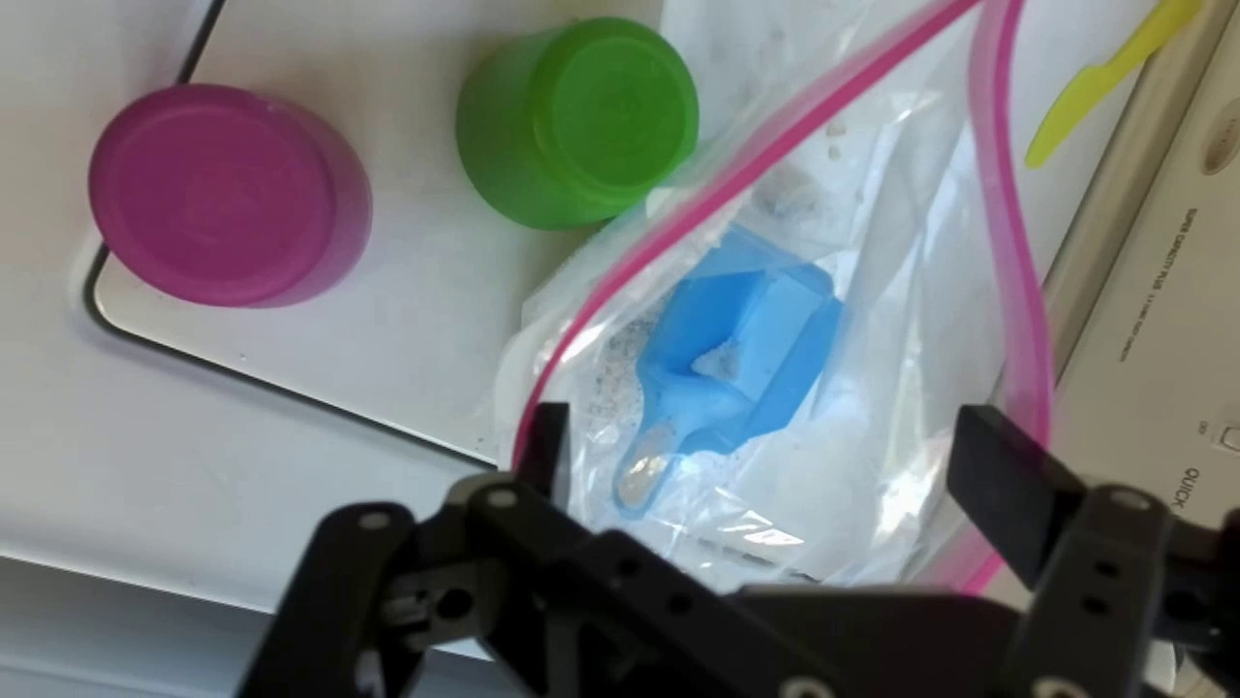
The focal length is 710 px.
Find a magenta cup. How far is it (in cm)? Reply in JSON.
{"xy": [230, 187], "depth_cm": 18.3}
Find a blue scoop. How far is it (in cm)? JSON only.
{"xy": [742, 337], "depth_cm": 30.1}
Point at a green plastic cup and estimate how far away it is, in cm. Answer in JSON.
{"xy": [578, 100], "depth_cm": 20.8}
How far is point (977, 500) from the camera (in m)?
0.15
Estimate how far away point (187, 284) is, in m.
0.18
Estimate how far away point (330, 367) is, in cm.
28.1
